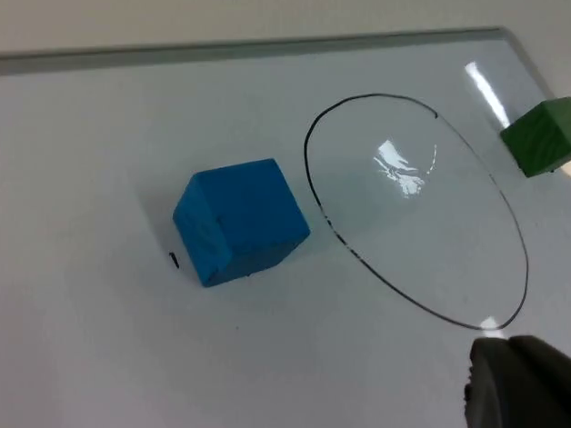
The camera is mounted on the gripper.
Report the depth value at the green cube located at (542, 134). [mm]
481mm.
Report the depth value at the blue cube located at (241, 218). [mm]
281mm.
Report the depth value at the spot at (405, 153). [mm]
443mm.
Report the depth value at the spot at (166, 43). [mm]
394mm.
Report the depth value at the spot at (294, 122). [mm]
408mm.
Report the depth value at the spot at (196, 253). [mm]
305mm.
